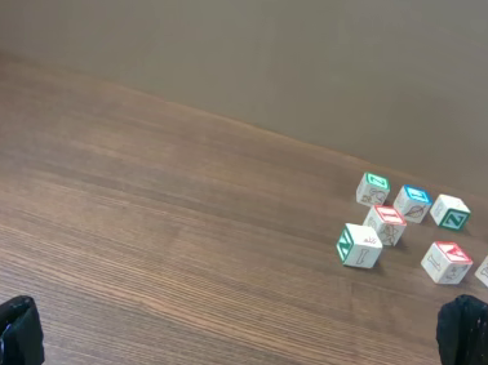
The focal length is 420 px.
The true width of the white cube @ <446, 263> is 0.04 m.
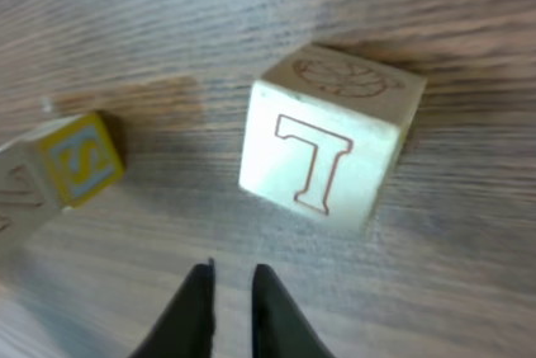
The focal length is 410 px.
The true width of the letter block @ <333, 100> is 0.03 m.
